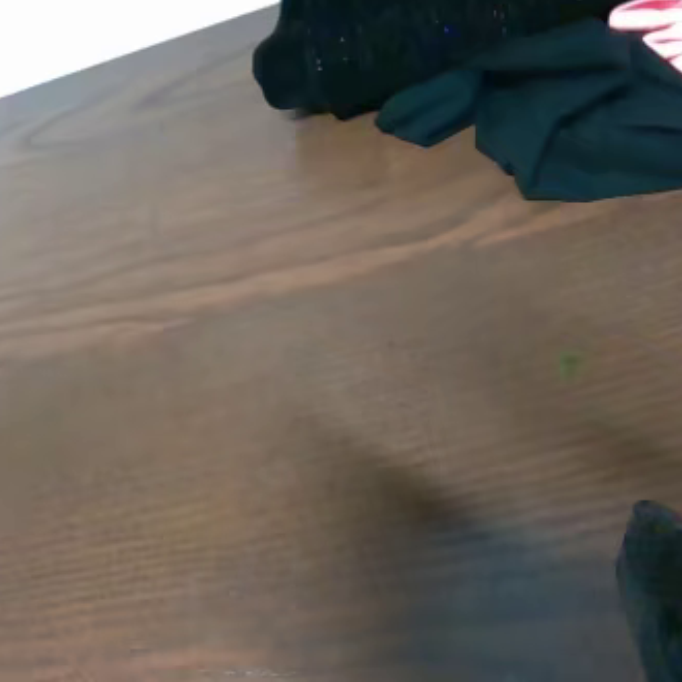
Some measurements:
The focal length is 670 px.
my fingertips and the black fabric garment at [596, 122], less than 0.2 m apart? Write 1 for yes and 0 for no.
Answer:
0
